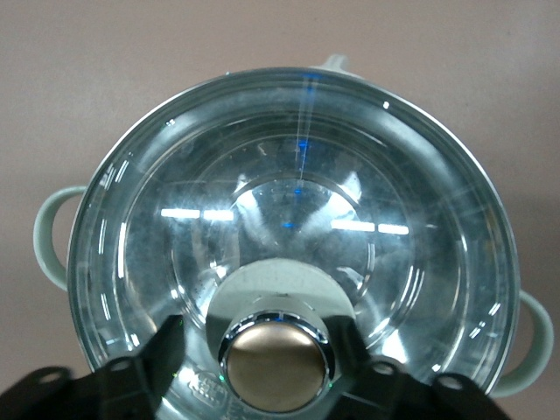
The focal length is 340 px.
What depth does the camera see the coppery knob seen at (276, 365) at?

12.6 cm.

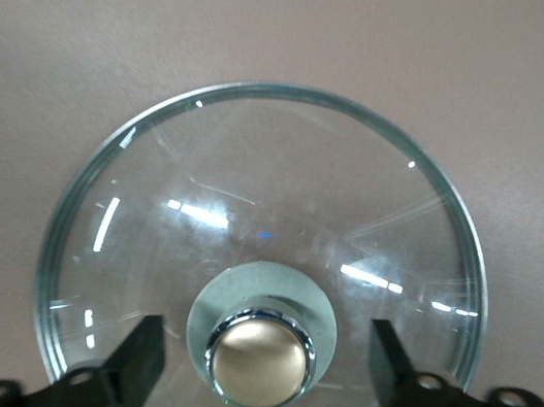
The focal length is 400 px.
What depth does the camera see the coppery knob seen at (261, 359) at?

16.2 cm.

